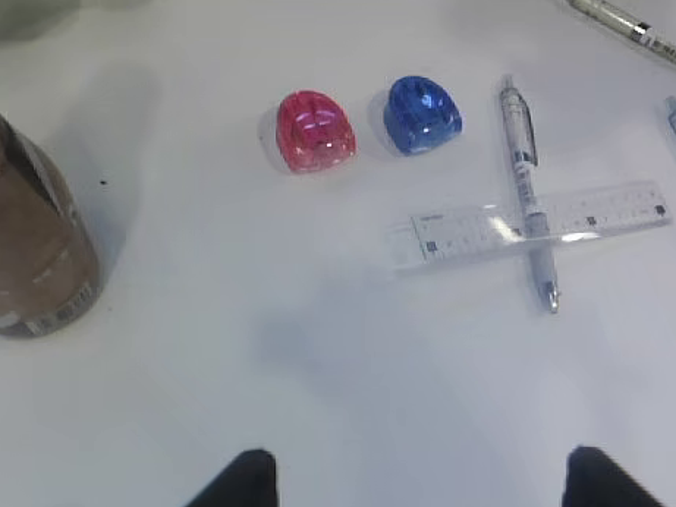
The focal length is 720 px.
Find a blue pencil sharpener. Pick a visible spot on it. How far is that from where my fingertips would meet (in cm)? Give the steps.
Where the fingertips would meet: at (422, 500), depth ~ 12.0 cm
Blue pencil sharpener: at (423, 115), depth ~ 38.8 cm
Ahead = object depth - fingertip depth = 38.8 - 12.0 = 26.8 cm
Right of the fingertips ~ 0.5 cm
Down from the fingertips ~ -13.7 cm
Straight-line distance = sqrt(ahead**2 + right**2 + down**2) = sqrt(26.8**2 + 0.5**2 + (-13.7)**2) = 30.1 cm
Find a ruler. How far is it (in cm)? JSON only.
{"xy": [487, 230], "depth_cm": 37.3}
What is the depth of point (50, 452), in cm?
30.4
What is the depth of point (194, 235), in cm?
35.3
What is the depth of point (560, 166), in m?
0.41
